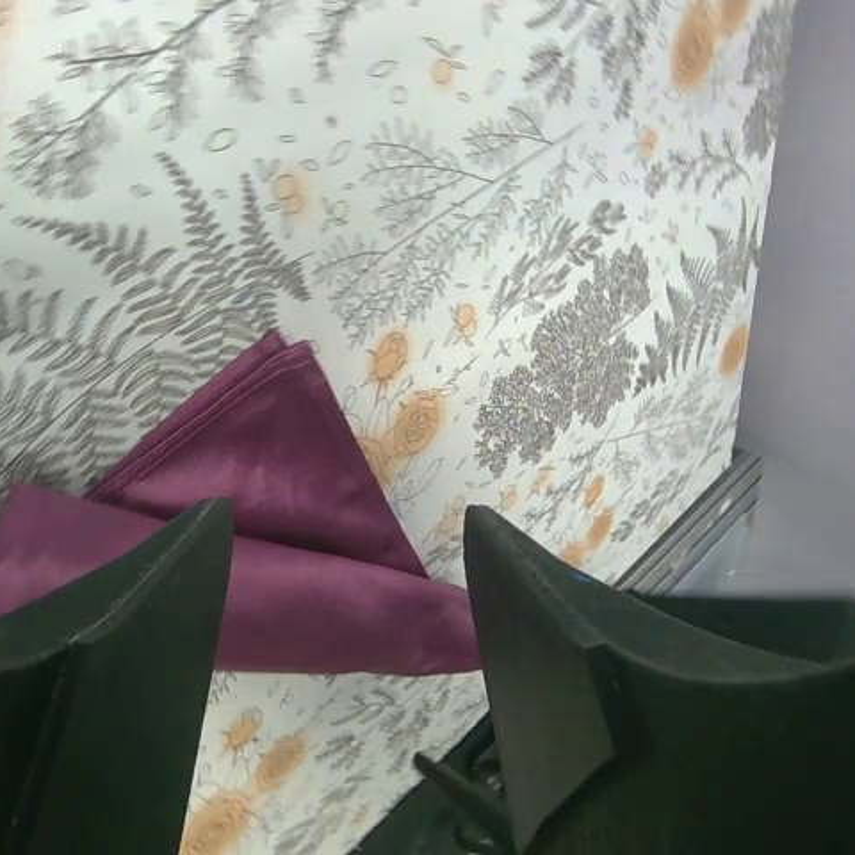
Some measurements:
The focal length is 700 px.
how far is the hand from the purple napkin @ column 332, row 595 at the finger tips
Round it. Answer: 5 in.
